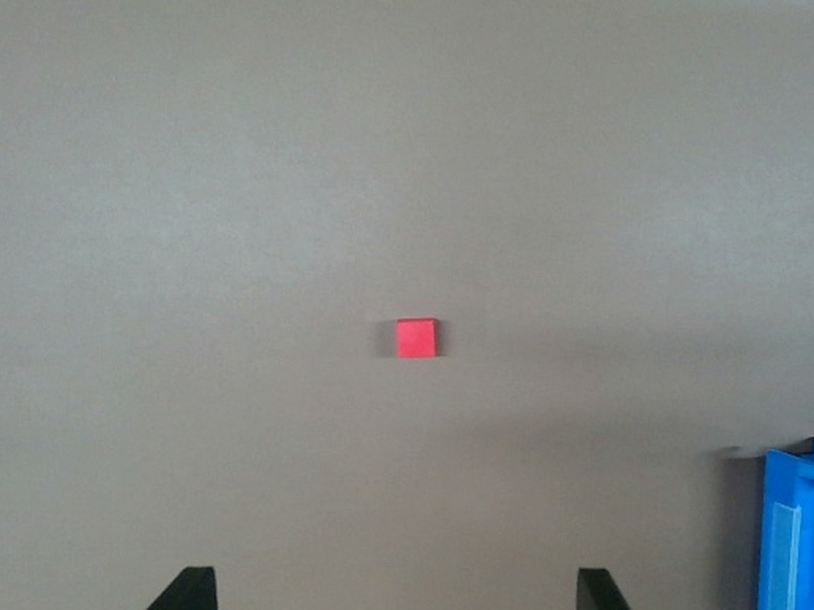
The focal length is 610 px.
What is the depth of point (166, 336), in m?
0.603
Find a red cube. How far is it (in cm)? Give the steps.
Location: (417, 331)
Edges: (416, 319), (416, 358)
Size in the image = 358 - 319 = 39 px
Real size: about 3.7 cm
Depth = focal length * real size / size in the image = 610 * 3.7 / 39 = 57.9 cm
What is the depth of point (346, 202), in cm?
58.5
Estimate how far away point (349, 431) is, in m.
0.623
